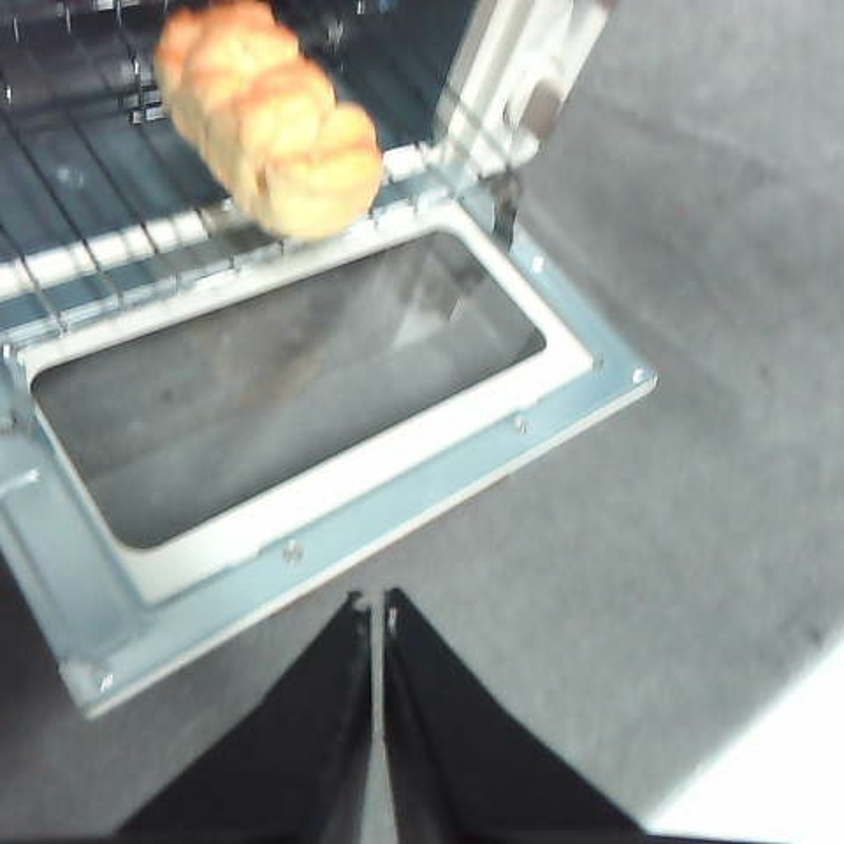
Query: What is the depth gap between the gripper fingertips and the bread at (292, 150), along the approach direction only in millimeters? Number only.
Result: 205
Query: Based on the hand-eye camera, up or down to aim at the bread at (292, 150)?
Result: up
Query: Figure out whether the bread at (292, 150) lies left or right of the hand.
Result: left
